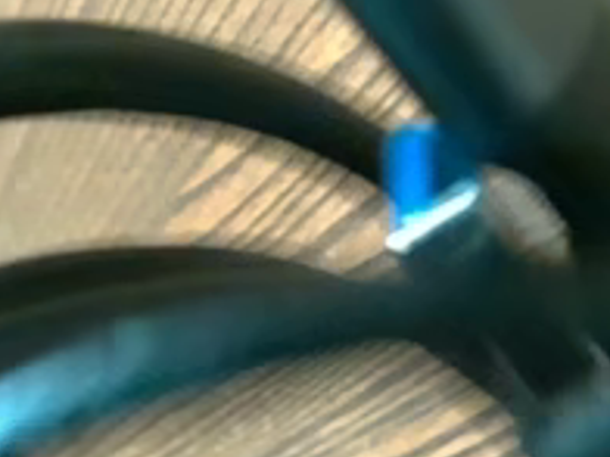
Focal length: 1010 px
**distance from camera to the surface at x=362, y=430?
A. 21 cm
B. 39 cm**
A

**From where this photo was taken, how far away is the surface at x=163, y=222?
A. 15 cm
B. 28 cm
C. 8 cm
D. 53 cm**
B

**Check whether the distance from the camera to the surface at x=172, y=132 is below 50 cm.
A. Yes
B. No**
A

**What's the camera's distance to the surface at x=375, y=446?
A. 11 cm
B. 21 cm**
B

